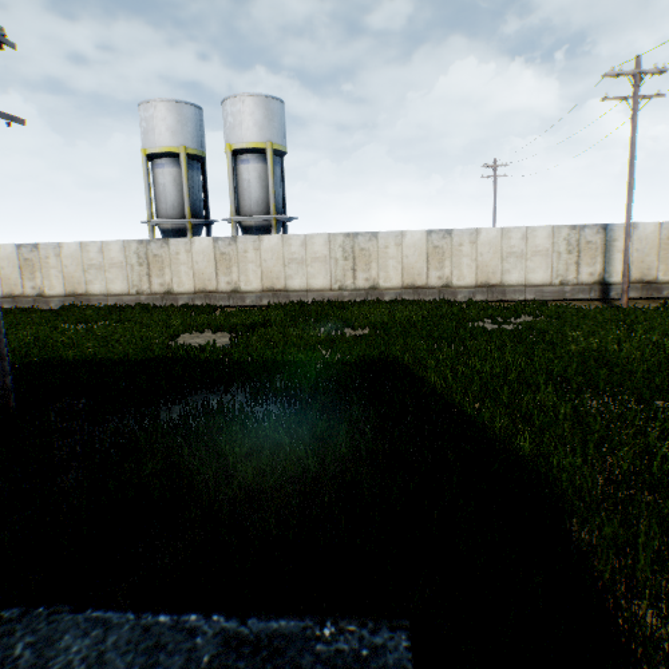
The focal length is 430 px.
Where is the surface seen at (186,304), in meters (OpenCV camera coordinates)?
(-7.74, -1.71, 22.51)

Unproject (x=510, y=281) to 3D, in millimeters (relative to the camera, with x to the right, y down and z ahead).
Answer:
(8802, -2756, 21102)

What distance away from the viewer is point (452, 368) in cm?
1032

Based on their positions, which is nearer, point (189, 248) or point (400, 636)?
point (400, 636)

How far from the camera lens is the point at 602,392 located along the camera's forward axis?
8.65 metres

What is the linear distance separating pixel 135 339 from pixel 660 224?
23401 millimetres

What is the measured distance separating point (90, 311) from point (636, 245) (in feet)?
85.3

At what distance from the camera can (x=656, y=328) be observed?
44.5ft

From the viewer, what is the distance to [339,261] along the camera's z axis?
21.8m

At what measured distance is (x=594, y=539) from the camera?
441cm

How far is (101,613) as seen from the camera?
3.32m

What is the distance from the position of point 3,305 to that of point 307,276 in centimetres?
1724

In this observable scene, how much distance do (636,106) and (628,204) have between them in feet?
12.0

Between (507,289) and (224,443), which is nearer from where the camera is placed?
(224,443)

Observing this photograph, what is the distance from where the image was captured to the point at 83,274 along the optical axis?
76.7 ft

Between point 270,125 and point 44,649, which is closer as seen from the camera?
point 44,649

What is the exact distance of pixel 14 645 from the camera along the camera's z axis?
3.10 m

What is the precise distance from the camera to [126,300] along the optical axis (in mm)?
23401

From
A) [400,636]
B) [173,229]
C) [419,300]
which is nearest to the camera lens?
[400,636]

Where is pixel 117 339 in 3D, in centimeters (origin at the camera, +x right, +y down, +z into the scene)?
(-738, 7, 1474)

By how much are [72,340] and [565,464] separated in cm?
1364

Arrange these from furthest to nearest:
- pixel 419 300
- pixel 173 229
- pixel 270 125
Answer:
pixel 173 229
pixel 270 125
pixel 419 300

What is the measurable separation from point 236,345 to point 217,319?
169 inches
